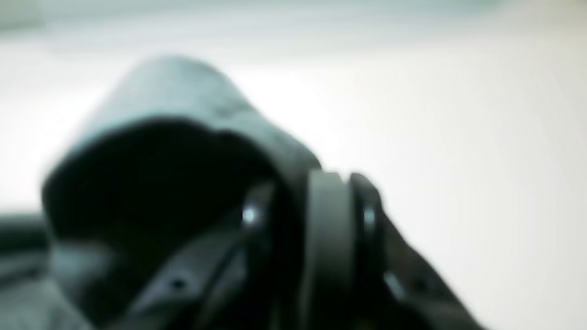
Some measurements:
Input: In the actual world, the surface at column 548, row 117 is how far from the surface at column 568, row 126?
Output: 0.8 in
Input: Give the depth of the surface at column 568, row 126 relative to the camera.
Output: 19.0 in
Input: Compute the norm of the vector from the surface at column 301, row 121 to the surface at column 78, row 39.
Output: 12.0 in
